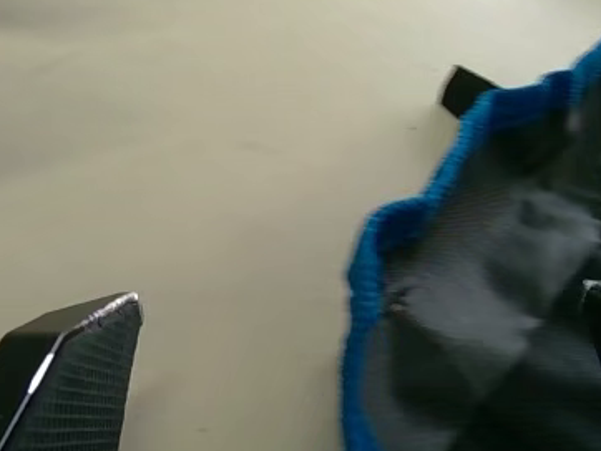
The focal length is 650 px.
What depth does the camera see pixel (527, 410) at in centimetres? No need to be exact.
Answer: Approximately 11 centimetres.
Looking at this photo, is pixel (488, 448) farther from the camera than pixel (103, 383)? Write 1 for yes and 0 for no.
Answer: 1
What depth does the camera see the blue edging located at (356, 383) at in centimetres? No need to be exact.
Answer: About 11 centimetres from the camera.
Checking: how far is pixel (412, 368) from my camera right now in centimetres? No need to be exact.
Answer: Estimated at 11 centimetres.
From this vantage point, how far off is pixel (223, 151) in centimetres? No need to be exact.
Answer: 18 centimetres or so.
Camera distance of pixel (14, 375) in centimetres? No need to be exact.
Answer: Estimated at 7 centimetres.
